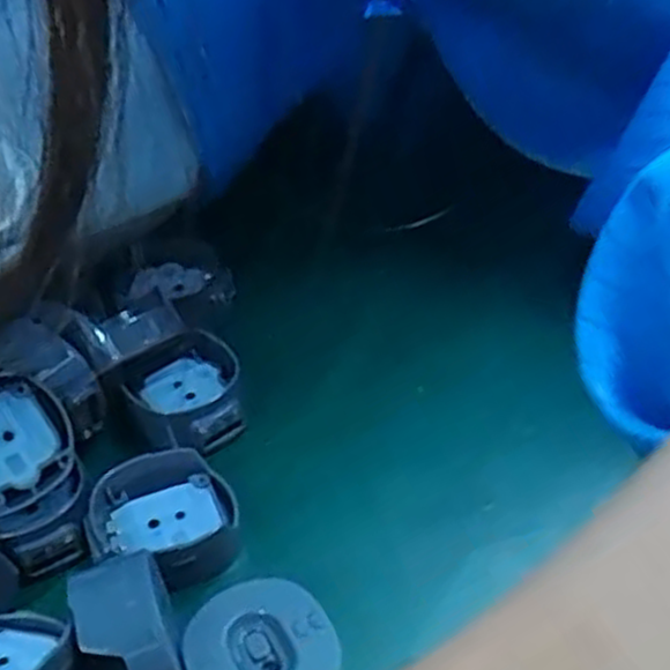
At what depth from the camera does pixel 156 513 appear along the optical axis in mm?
171

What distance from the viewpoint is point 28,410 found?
6.64 inches

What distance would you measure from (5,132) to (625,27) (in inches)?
4.94

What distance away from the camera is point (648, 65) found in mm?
189

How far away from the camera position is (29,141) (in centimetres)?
17.2

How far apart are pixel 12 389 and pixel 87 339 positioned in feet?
0.081

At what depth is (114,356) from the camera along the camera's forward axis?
189 mm

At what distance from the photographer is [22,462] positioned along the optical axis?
16.8cm

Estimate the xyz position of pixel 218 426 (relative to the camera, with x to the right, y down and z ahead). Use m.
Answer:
(-0.025, 0.020, 0.187)

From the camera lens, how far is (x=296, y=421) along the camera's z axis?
20.1 centimetres

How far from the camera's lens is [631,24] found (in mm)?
188

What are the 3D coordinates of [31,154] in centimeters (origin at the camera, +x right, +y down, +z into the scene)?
(-5.7, -3.3, 17.3)

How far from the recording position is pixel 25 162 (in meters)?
0.174

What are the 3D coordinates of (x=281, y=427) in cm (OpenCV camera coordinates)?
(-1.2, 2.2, 19.9)

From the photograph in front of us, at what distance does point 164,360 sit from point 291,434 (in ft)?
0.116
